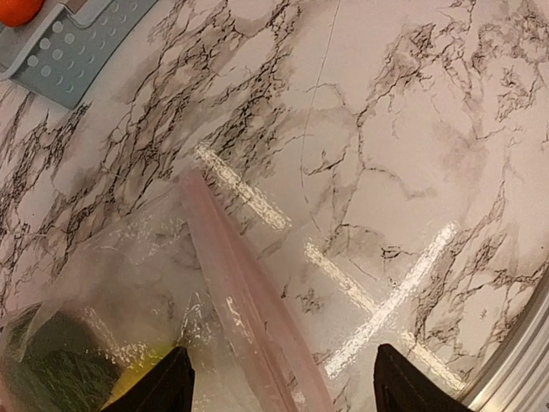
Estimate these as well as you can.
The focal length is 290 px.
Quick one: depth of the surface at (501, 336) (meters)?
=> 0.166 m.
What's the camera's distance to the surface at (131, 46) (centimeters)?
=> 20.3 cm.
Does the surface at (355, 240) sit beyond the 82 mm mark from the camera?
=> Yes.
